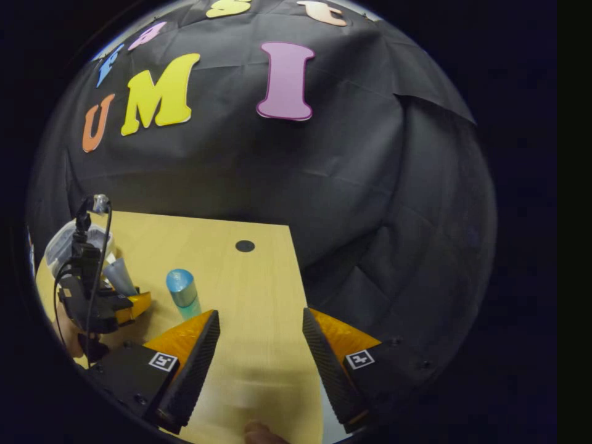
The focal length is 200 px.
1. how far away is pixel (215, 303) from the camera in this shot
Its depth is about 15.5 in.
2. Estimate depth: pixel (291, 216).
Depth: 31.3 in.
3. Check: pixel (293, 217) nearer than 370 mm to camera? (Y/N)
N
